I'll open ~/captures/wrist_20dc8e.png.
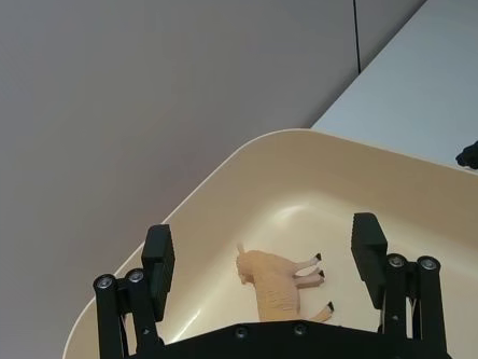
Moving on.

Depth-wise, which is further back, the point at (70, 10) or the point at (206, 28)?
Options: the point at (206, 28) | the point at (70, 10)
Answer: the point at (206, 28)
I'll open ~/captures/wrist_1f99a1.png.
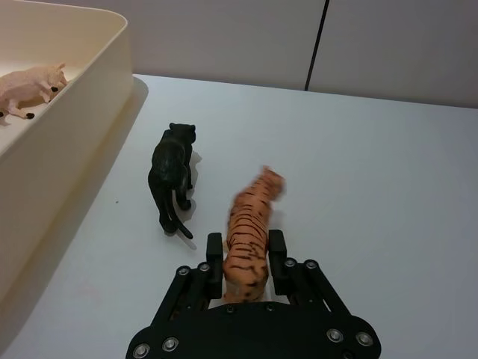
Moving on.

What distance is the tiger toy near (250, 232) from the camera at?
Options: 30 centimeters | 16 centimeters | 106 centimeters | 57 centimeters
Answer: 16 centimeters
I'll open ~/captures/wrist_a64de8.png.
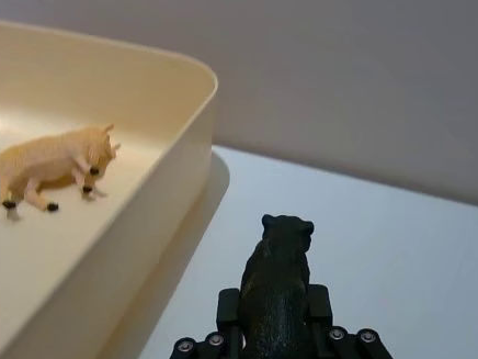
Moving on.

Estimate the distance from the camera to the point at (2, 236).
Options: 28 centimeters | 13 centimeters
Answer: 28 centimeters
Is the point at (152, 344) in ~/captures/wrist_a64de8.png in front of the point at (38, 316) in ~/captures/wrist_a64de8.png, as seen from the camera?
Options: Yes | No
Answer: No
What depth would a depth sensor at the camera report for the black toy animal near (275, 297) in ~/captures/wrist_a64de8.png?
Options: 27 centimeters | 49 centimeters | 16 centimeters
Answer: 16 centimeters
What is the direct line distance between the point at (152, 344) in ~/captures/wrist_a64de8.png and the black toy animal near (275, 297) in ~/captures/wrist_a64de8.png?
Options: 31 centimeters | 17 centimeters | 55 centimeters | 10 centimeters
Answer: 10 centimeters
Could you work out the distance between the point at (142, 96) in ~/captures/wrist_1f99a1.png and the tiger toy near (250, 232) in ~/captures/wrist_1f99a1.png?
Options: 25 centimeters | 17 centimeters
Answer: 25 centimeters
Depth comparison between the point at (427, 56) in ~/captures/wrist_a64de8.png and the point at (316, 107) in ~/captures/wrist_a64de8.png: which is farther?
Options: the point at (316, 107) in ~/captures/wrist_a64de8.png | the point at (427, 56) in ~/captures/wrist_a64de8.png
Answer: the point at (316, 107) in ~/captures/wrist_a64de8.png
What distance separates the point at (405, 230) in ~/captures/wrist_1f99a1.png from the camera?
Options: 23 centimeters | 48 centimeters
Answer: 23 centimeters
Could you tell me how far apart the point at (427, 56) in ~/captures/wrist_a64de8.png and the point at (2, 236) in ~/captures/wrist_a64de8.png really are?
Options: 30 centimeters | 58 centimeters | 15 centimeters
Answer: 30 centimeters
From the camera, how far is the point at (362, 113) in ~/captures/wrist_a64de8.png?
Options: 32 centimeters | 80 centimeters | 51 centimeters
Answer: 32 centimeters
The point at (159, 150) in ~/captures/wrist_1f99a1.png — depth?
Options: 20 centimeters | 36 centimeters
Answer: 20 centimeters
